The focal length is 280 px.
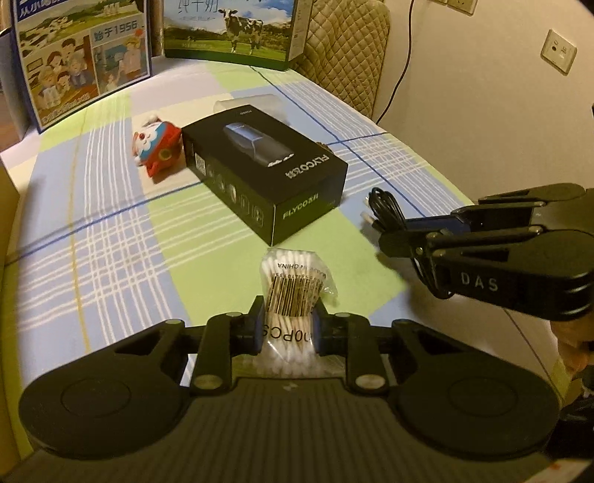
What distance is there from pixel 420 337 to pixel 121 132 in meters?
0.357

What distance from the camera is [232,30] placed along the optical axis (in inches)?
15.51

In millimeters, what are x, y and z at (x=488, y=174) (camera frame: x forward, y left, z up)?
(635, -571, 175)

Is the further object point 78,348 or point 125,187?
point 125,187

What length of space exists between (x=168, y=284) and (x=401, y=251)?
0.159m

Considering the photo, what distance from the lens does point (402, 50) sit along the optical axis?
0.679 m

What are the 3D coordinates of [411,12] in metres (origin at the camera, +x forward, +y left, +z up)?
(0.527, -0.337, 0.621)

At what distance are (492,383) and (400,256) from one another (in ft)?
0.439

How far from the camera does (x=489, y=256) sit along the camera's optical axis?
0.327ft

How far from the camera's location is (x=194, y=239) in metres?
0.201

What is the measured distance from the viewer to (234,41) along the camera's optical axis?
41.0 cm

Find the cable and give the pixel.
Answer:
[385,212]

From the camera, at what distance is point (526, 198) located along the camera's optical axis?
0.131 meters

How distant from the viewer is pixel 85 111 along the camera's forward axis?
30.7cm

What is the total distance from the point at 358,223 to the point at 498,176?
671 mm

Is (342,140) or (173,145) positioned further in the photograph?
(342,140)

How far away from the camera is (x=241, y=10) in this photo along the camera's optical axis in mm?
359

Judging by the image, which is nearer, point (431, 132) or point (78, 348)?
point (78, 348)
